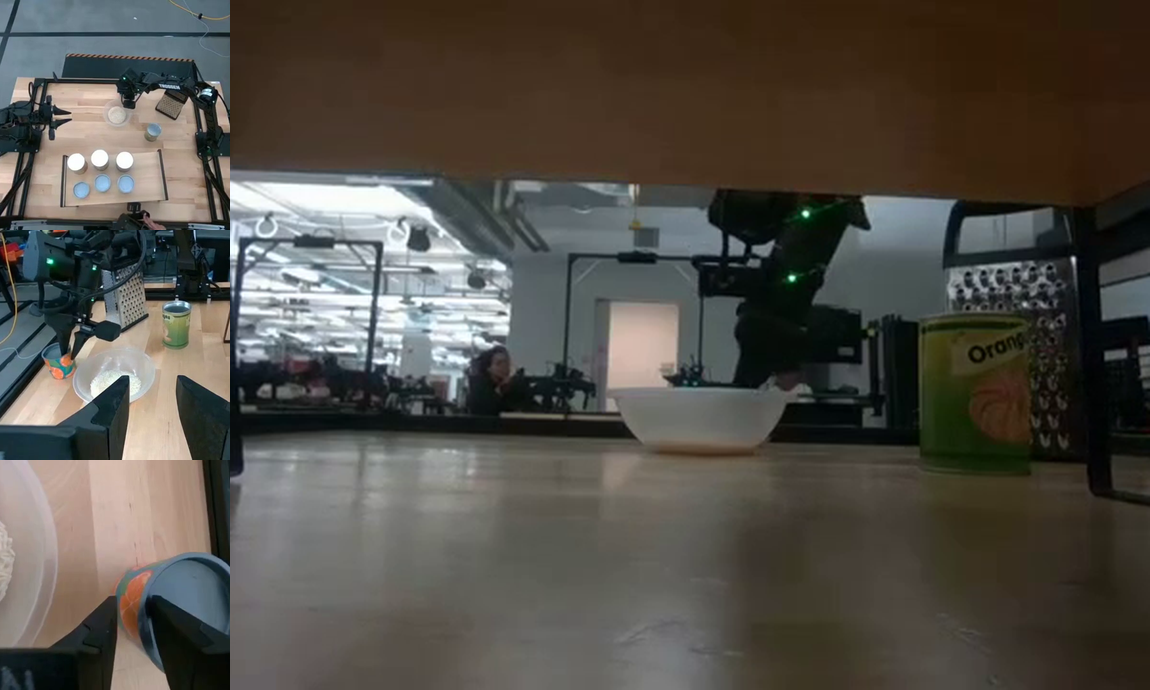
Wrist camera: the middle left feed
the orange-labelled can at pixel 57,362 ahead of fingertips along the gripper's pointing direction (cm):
30.3
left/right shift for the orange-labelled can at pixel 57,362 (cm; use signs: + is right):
-17.0
